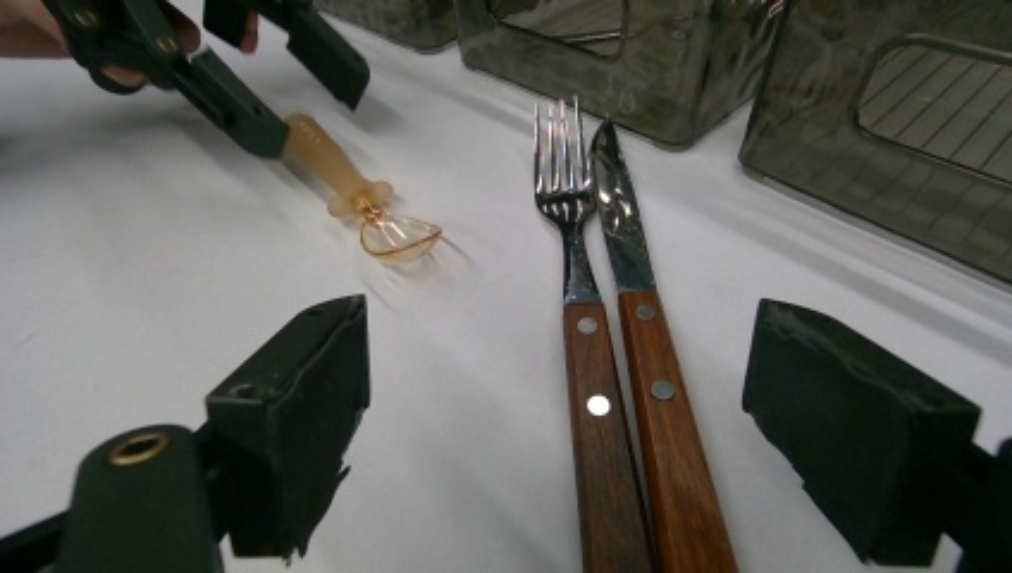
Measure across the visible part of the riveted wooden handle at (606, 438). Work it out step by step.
Actual span ≈ 1.4 cm
Edge pixels: (575, 441), (629, 436)
Span in the image = √((629 − 575)² + (441 − 436)²) = 54 px
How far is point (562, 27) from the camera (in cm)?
23.6
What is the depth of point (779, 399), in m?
0.088
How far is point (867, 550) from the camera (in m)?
0.070
